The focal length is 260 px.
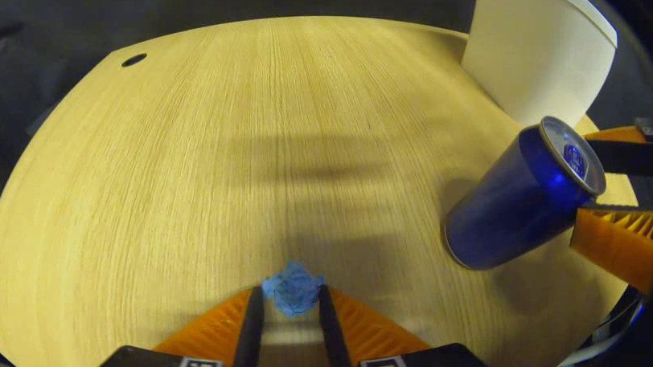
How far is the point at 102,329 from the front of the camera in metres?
0.102

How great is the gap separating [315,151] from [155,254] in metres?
0.154

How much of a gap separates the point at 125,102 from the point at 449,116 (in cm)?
40.3

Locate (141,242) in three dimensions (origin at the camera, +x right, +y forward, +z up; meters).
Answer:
(-0.134, 0.148, -0.050)

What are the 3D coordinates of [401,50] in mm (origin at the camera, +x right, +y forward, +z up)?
(127, 348, 237)

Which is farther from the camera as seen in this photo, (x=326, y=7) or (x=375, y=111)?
(x=326, y=7)

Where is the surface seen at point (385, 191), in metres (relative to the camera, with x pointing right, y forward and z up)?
(0.045, 0.192, -0.007)

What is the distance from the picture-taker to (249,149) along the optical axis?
205 mm

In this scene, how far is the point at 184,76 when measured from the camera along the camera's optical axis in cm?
27.4

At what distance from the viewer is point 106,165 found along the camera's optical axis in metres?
0.185

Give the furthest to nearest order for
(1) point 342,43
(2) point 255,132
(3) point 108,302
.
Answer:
1. (1) point 342,43
2. (2) point 255,132
3. (3) point 108,302

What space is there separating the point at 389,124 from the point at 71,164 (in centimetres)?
35.4

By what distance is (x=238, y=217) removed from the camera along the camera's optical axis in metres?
0.169

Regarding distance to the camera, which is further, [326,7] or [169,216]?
[326,7]

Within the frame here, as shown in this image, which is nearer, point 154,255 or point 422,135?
point 154,255

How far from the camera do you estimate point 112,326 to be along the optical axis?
10.6cm

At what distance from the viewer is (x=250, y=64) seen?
28.8 centimetres

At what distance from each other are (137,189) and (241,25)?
1.394ft

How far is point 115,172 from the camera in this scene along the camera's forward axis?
181mm

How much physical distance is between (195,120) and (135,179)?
8.9 cm

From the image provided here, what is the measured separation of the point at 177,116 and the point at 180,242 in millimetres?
158

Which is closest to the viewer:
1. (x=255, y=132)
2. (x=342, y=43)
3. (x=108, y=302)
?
(x=108, y=302)

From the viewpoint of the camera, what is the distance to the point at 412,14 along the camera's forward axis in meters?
0.442
